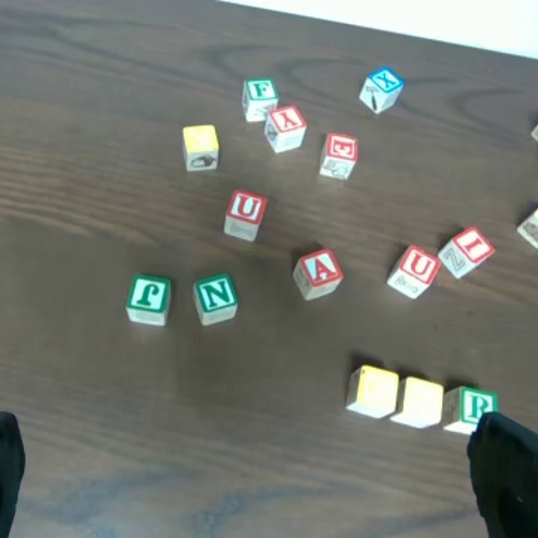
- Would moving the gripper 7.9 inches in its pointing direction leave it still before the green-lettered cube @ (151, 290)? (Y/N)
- Y
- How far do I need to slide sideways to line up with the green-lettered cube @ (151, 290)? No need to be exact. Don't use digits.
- Left three inches
